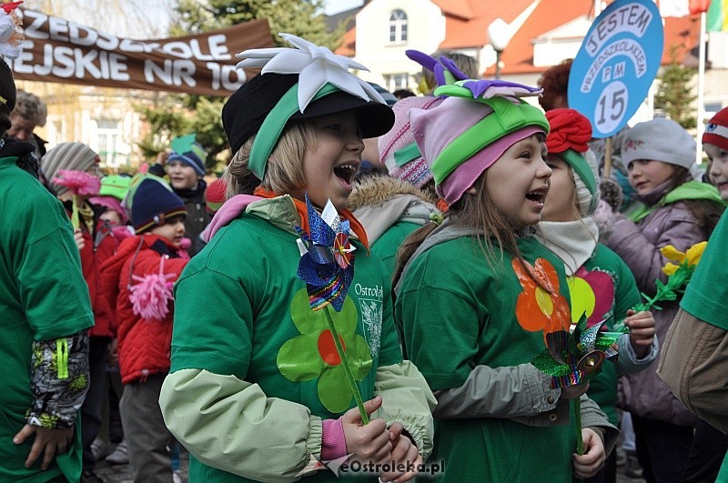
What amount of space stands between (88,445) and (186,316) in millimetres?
4335

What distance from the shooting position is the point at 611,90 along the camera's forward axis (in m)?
5.90

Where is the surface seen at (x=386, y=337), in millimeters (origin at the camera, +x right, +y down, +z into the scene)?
(67, 286, 2719)

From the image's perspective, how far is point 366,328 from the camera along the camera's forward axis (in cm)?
254

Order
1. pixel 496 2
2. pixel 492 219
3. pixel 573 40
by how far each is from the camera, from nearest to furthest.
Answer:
1. pixel 492 219
2. pixel 573 40
3. pixel 496 2

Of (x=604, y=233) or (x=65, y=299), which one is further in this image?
(x=604, y=233)

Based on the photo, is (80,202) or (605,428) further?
(80,202)

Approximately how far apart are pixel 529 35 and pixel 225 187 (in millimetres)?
50155

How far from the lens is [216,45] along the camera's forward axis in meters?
8.23

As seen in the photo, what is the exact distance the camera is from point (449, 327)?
2896 mm

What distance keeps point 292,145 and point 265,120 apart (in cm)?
11

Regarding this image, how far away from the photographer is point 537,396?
285cm

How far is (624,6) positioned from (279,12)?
21875 millimetres

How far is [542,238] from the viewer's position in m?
3.79

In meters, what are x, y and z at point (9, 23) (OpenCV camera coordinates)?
(-1.26, -0.78, 3.23)

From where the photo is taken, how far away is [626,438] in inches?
311

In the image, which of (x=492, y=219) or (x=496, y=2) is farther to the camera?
(x=496, y=2)

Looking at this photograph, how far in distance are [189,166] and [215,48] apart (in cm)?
120

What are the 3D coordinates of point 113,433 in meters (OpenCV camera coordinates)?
(-2.22, 1.70, 8.04)

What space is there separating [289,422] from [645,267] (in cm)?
342

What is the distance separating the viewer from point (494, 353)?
9.78ft

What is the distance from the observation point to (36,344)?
320 cm

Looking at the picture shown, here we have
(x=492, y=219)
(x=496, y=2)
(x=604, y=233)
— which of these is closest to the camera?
(x=492, y=219)
